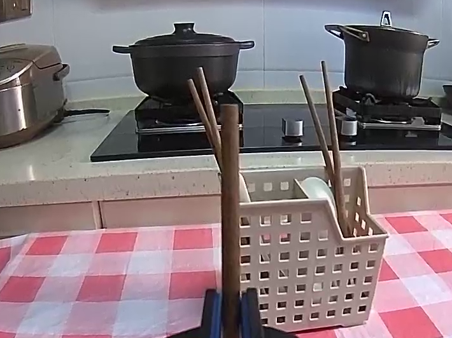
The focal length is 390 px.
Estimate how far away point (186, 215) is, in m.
0.596
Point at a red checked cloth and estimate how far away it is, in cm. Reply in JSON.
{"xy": [79, 310], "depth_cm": 41.1}
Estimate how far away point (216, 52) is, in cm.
72.2
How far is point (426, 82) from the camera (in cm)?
114.4
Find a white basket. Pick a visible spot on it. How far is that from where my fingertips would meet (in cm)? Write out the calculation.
Where the fingertips would meet: pixel (230, 308), depth ≈ 13.1 cm
White basket: pixel (312, 276), depth ≈ 34.5 cm
Forward = object depth - fingertip depth = 34.5 - 13.1 = 21.4 cm
Right of the fingertips ≈ 7.3 cm
Down from the fingertips ≈ 2.9 cm
Total distance = √(forward² + right² + down²) = √(21.4² + 7.3² + 2.9²) = 22.8 cm
